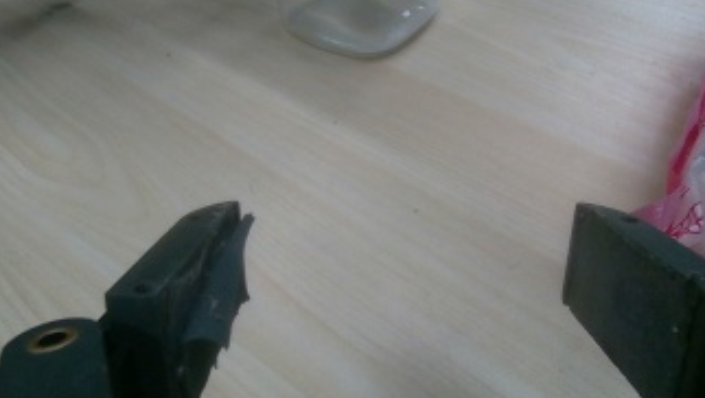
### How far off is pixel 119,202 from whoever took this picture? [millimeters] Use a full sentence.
Pixel 119,202 sits 189 mm from the camera.

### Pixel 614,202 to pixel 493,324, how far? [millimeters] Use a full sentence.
Pixel 614,202 and pixel 493,324 are 69 mm apart.

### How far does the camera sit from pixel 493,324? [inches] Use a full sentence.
The distance from the camera to pixel 493,324 is 5.8 in.

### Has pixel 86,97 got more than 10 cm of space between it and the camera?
yes

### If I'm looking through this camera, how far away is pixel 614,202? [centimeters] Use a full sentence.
The z-distance from the camera to pixel 614,202 is 17.1 cm.

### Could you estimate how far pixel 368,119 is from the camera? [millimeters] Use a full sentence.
In this image, the depth of pixel 368,119 is roughly 207 mm.

